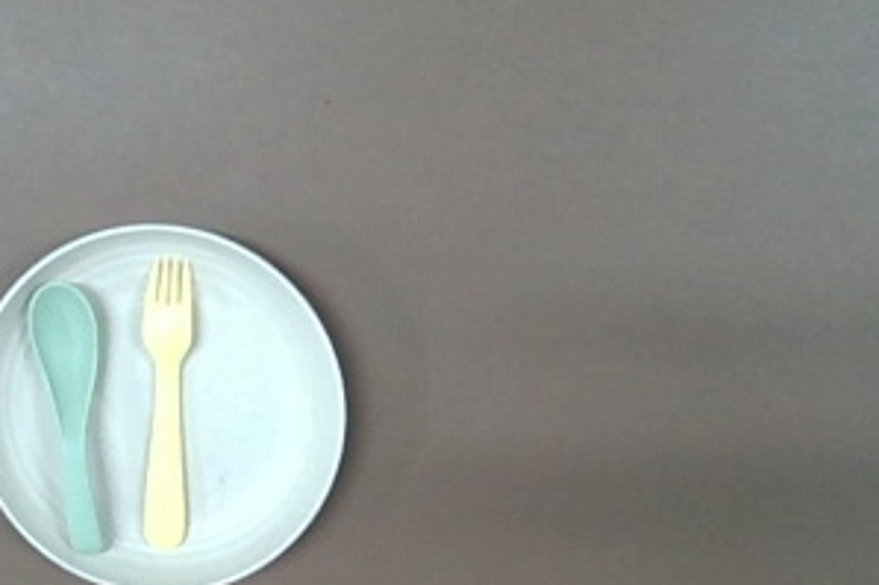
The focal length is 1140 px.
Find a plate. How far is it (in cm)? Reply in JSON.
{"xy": [263, 386], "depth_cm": 61.7}
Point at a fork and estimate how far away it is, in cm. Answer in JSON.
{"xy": [171, 283], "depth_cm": 60.8}
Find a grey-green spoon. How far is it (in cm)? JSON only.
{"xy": [66, 342], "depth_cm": 61.2}
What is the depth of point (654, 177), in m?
0.59
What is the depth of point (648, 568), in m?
0.62
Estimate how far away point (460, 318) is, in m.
0.61
